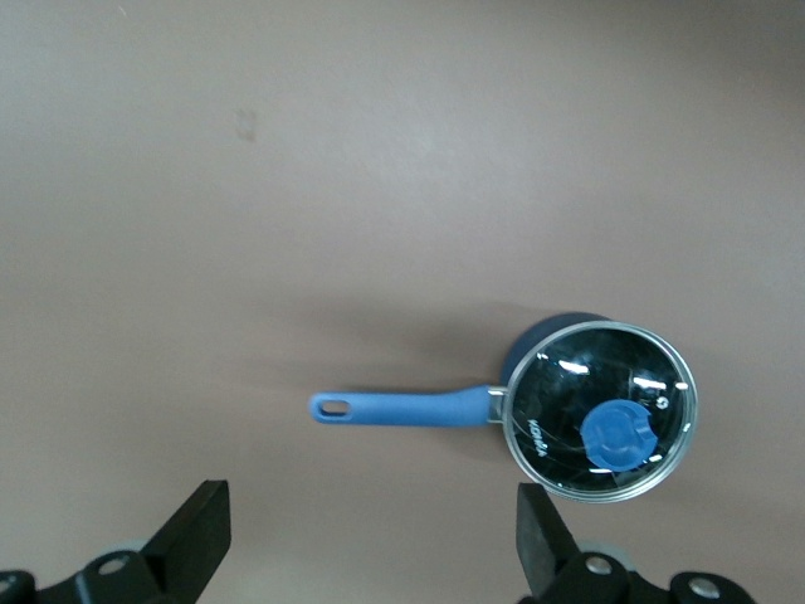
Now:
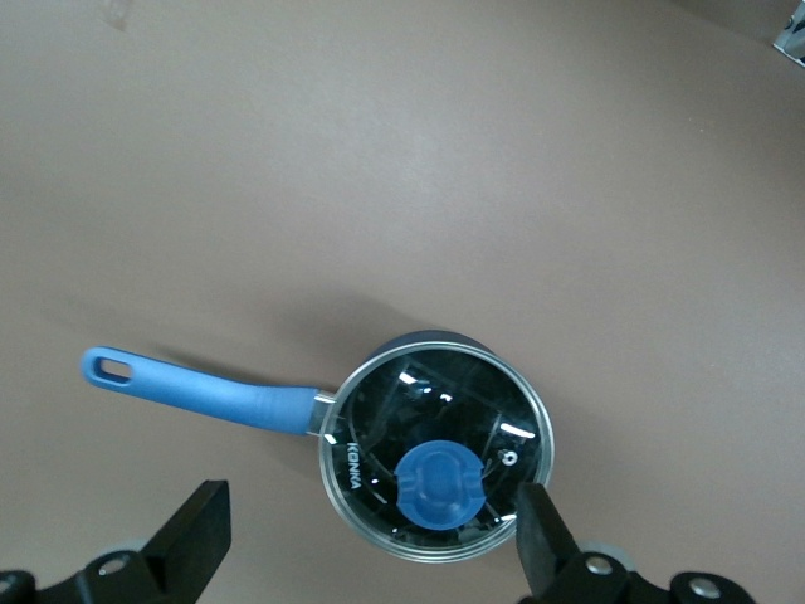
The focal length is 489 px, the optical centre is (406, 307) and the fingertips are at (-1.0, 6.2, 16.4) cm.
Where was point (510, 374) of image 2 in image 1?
[647, 336]
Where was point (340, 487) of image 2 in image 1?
[527, 459]
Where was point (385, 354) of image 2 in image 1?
[540, 344]
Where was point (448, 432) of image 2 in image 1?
[608, 393]
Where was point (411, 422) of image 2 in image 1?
[570, 393]
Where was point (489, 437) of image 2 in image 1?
[642, 389]
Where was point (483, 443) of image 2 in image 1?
[638, 396]
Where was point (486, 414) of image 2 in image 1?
[635, 372]
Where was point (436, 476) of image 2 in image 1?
[612, 429]
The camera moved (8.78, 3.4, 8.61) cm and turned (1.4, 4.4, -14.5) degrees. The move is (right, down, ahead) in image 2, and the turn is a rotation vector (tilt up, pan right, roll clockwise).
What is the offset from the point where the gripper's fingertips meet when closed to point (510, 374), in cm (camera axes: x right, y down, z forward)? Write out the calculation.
In image 1: (647, 336)
Lens distortion: small
With the camera's turn undone = (647, 336) rotated by (-1.4, -4.4, 14.5) degrees = (587, 400)
Shift in x = 587 − 510 = 77 px
Pixels from centre = 587 − 406 = 181 px
Depth = (focal length × move right − pixels from centre × move ahead) / shift = (489 × 8.78 − 181 × 8.61) / 77 = (4293.42 − 1558.41) / 77 = 2735.01 / 77 = 35.5 cm
Right of the camera = (x − centre x) × depth / focal length = (510 − 406) × 35.5 / 489 = 7.6 cm
Down from the camera = (y − centre y) × depth / focal length = (374 − 307) × 35.5 / 489 = 4.9 cm
From the fingertips = (right, down, depth) − fingertips = (7.6, 4.9, 35.5) − (-1.0, 6.2, 16.4) = (8.6, -1.3, 19.1) cm
Is that point where the fingertips would close? no
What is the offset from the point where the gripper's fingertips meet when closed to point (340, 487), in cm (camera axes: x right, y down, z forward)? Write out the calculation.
In image 1: (527, 459)
Lens distortion: small
With the camera's turn undone = (527, 459) rotated by (-1.4, -4.4, 14.5) degrees = (446, 491)
Shift in x = 446 − 340 = 106 px
Pixels from centre = 446 − 406 = 40 px
Depth = (focal length × move right − pixels from centre × move ahead) / shift = (489 × 8.78 − 40 × 8.61) / 106 = (4293.42 − 344.4) / 106 = 3949.02 / 106 = 37.3 cm
Right of the camera = (x − centre x) × depth / focal length = (340 − 406) × 37.3 / 489 = -5.0 cm
Down from the camera = (y − centre y) × depth / focal length = (487 − 307) × 37.3 / 489 = 13.7 cm
From the fingertips = (right, down, depth) − fingertips = (-5.0, 13.7, 37.3) − (-1.0, 6.2, 16.4) = (-4.0, 7.5, 20.9) cm
Is that point where the fingertips would close? no
